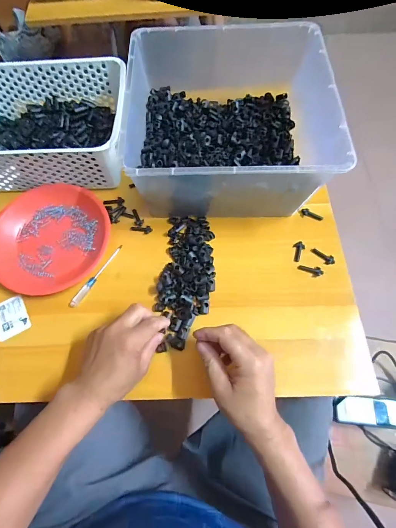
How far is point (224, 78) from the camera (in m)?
0.422
